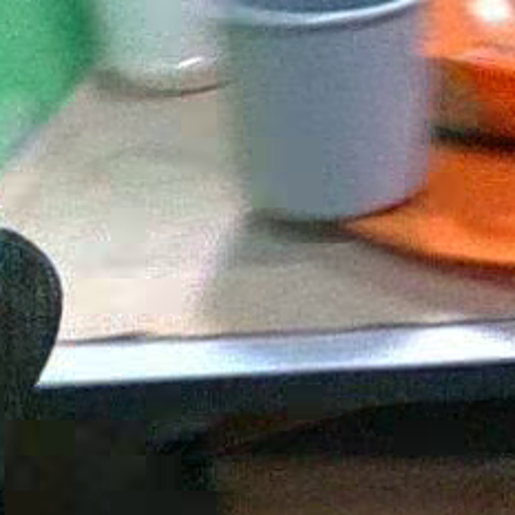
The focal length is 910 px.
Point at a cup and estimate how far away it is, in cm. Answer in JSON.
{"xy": [323, 29], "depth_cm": 32.0}
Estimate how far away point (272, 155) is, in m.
0.348
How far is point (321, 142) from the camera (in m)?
0.345
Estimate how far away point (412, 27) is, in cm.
33.2
